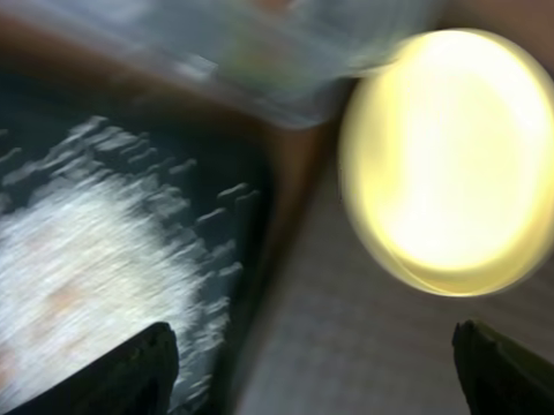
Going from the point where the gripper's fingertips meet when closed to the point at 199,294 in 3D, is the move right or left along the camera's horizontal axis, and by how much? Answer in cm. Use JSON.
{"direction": "left", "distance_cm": 5.5}

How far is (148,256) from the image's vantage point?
0.223 meters

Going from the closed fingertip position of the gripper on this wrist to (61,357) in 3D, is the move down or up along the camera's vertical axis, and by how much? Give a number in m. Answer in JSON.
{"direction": "down", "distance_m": 0.047}

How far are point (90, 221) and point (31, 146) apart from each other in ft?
0.160

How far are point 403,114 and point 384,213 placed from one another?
0.071 meters

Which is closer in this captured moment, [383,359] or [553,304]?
[383,359]

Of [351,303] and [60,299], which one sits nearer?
[60,299]

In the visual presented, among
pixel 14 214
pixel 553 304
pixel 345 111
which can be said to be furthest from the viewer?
pixel 553 304

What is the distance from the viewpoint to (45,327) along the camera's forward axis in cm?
21.0

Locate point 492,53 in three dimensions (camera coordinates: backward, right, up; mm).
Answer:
(-273, 167, 120)

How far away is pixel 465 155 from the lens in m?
0.273

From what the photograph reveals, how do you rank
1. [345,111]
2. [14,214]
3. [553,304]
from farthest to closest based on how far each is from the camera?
[553,304] → [345,111] → [14,214]

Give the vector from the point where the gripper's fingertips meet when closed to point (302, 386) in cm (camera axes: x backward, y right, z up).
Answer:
(-15.2, 0.9, -8.5)

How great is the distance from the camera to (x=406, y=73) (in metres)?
0.261

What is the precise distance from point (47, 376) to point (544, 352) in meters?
0.361

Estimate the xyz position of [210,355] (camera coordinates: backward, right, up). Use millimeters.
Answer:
(-233, -40, -91)

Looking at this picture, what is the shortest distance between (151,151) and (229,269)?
0.083 meters

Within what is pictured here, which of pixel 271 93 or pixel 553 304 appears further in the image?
pixel 553 304

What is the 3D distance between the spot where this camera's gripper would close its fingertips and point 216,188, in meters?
0.152

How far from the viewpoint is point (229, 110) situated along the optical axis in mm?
234

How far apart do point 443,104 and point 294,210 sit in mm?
137

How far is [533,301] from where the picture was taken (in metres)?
0.293

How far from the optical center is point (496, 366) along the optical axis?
0.071m

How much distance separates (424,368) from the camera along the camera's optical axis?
0.268 metres

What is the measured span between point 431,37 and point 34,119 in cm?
25.9

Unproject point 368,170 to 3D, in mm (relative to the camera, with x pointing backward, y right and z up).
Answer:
(-254, 64, 26)

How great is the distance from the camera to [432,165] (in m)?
0.266
